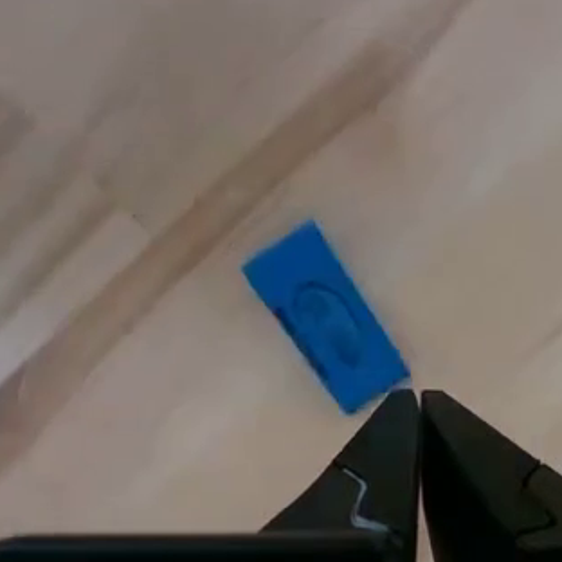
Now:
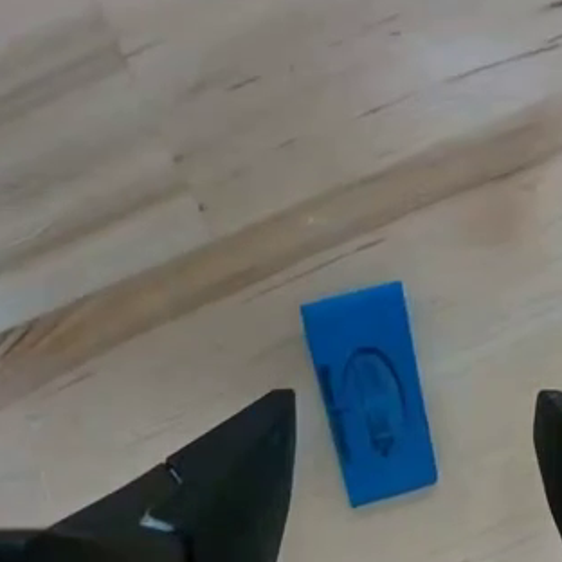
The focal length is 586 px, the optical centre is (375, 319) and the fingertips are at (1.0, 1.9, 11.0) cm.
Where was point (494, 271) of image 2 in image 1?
[392, 185]
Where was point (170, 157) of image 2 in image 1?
[95, 183]
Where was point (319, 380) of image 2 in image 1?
[279, 320]
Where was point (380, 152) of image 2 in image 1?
[263, 116]
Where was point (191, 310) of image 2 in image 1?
[157, 301]
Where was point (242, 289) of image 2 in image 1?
[189, 271]
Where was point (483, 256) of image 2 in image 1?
[378, 176]
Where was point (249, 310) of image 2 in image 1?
[203, 284]
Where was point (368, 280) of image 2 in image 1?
[287, 226]
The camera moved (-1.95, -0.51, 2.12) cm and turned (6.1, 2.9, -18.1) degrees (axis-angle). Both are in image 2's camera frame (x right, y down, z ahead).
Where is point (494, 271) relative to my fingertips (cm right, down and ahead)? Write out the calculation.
Match in image 1: (392, 185)
Lens distortion: small
Corrected for the turn = (392, 185) rotated by (-6.1, -2.9, 18.1) degrees = (393, 256)
Parallax in x = 393 - 494 = -101 px
Pixels from centre = 393 - 375 = 18 px
Depth = (focal length * move right - pixels from centre * move ahead) / parallax = (586 * (-1.95) - 18 * 2.12) / (-101) = (-1142.7 - 38.16) / (-101) = -1180.86 / (-101) = 11.7 cm
Right of the camera = (x - centre x) * depth / focal length = (494 - 375) * 11.7 / 586 = 2.4 cm
Down from the camera = (y - centre y) * depth / focal length = (271 - 319) * 11.7 / 586 = -1.0 cm
From the fingertips = (right, down, depth) - fingertips = (2.4, -1.0, 11.7) - (1.0, 1.9, 11.0) = (1.4, -2.9, 0.7) cm
Between the fingers? no
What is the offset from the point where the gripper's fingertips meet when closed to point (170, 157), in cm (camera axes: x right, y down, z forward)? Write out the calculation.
Match in image 1: (95, 183)
Lens distortion: small
Corrected for the turn = (95, 183) rotated by (-6.1, -2.9, 18.1) degrees = (113, 160)
Parallax in x = 113 - 170 = -57 px
Pixels from centre = 113 - 375 = -262 px
Depth = (focal length * move right - pixels from centre * move ahead) / parallax = (586 * (-1.95) - (-262) * 2.12) / (-57) = (-1142.7 - (-555.44)) / (-57) = -587.26 / (-57) = 10.3 cm
Right of the camera = (x - centre x) * depth / focal length = (170 - 375) * 10.3 / 586 = -3.6 cm
Down from the camera = (y - centre y) * depth / focal length = (157 - 319) * 10.3 / 586 = -2.8 cm
From the fingertips = (right, down, depth) - fingertips = (-3.6, -2.8, 10.3) - (1.0, 1.9, 11.0) = (-4.6, -4.7, -0.7) cm
Between the fingers? no
